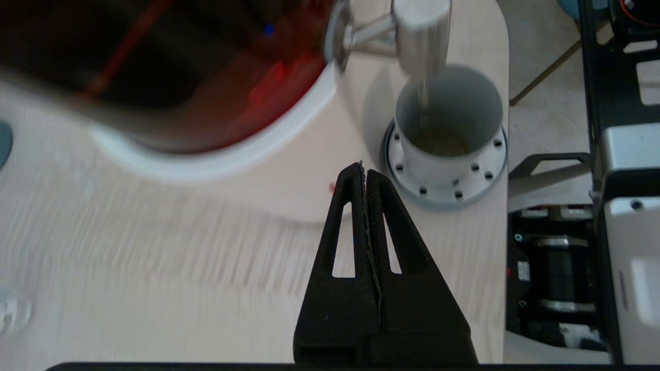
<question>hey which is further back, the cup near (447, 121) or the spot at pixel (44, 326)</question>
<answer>The spot at pixel (44, 326) lies farther out.</answer>
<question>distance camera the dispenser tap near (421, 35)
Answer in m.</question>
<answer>Approximately 0.160 m.</answer>
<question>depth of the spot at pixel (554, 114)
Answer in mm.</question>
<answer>1083 mm.</answer>
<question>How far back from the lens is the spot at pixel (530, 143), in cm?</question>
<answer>Maybe 108.1 cm.</answer>
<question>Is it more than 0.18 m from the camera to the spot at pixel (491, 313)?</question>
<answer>yes</answer>
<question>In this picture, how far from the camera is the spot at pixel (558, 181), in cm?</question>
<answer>Depth: 81.3 cm.</answer>
